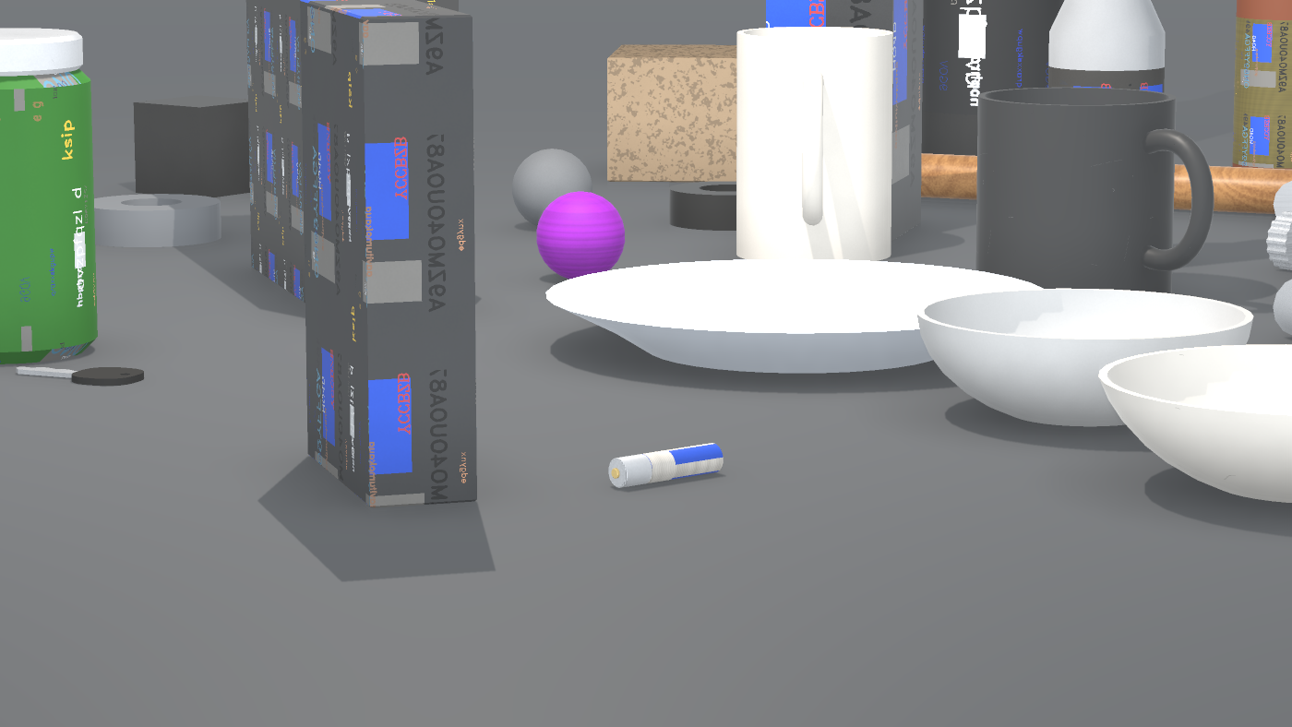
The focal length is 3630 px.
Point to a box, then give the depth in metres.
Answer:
(672,113), 2.141 metres

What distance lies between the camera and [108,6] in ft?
11.906

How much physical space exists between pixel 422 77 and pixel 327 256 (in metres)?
0.092

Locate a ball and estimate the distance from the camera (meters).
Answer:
[580,234], 1.726 meters

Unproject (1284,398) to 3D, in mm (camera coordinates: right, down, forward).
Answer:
(231, 13, 1316)

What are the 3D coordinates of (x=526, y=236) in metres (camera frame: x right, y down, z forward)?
(-0.063, -0.067, 1.908)

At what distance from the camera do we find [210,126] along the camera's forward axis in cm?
206.9

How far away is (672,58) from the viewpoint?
84.08 inches

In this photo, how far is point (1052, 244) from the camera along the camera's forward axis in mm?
1654

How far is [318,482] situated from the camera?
1.268 m

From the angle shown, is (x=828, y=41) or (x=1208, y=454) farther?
(x=828, y=41)

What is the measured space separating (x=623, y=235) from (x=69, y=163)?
32.6 centimetres

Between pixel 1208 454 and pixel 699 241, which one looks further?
pixel 699 241

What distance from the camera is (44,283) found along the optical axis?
1.508 m

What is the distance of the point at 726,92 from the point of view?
7.009ft

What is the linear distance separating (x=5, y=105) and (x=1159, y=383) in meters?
0.498

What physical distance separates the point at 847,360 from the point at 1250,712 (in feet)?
1.738

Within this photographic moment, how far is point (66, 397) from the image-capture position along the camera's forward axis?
143.6 cm

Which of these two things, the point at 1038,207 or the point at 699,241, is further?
the point at 699,241
